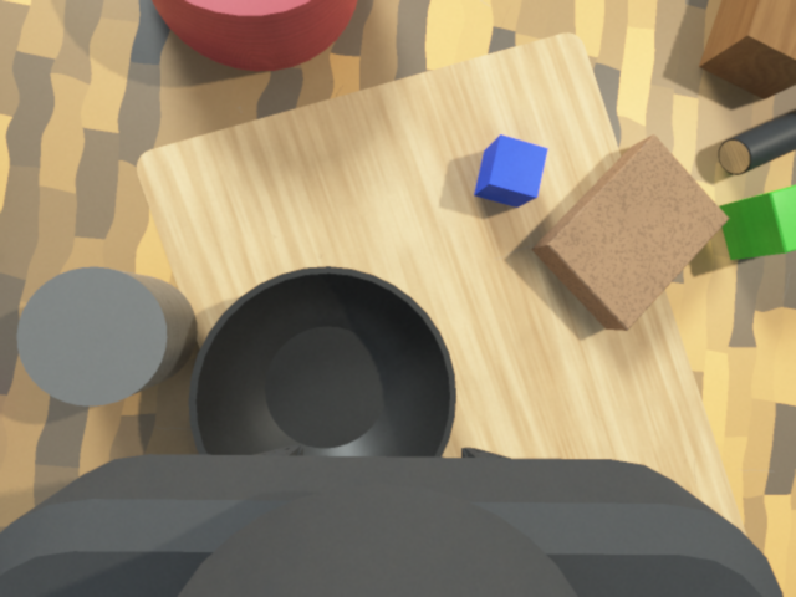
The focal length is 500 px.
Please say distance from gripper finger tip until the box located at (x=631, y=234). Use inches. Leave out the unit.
7.0

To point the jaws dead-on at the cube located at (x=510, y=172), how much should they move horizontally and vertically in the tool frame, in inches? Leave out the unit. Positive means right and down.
[2.4, -4.1]

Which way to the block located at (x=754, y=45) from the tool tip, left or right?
right

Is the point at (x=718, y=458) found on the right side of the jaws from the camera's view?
Yes.

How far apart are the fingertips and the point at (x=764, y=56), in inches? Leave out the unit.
11.2

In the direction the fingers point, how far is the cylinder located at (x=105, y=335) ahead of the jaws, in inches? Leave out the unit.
1.6

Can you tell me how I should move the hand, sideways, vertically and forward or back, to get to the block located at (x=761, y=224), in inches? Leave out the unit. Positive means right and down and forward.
[7.7, -3.2, 4.1]

